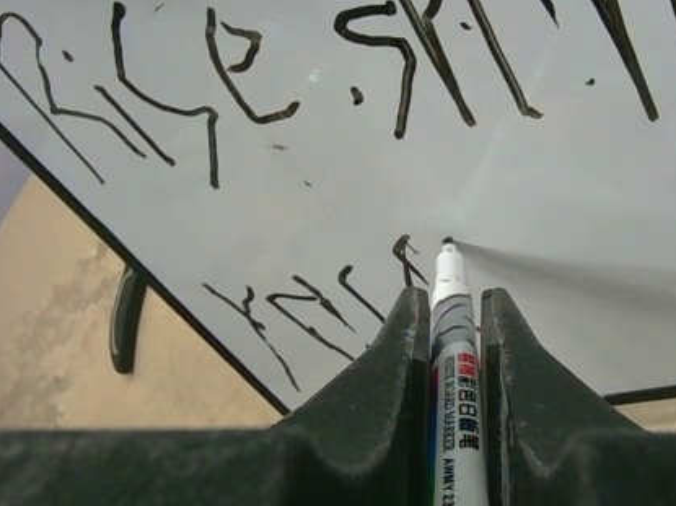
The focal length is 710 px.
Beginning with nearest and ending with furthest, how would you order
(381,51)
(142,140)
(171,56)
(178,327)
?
(381,51)
(171,56)
(142,140)
(178,327)

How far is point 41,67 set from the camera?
0.670ft

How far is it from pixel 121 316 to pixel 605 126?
1.210 ft

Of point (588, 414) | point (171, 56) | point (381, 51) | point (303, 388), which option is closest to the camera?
point (588, 414)

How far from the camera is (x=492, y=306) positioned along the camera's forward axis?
0.440 ft

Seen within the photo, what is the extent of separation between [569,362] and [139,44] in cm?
15.6

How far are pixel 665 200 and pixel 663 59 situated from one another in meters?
0.040

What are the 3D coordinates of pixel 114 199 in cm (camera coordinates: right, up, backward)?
(-6.6, 1.7, -23.1)

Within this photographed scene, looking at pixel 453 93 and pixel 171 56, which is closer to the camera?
pixel 453 93

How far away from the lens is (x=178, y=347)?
43.1 cm

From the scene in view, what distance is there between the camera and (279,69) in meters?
0.178

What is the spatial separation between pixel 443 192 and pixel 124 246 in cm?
11.3

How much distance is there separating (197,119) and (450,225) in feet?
0.243

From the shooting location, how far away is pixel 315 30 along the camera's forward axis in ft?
0.550

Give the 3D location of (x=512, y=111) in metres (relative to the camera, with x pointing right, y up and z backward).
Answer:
(0.042, 0.034, -0.164)

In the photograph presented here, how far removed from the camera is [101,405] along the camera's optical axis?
18.06 inches

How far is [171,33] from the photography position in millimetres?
182

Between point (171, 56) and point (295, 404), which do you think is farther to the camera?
point (295, 404)

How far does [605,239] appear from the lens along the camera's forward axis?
0.181 meters

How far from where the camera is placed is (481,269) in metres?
0.204

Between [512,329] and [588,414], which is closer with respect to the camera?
[588,414]

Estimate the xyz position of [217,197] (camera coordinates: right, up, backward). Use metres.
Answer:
(-0.034, 0.016, -0.217)

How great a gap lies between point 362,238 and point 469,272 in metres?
0.033
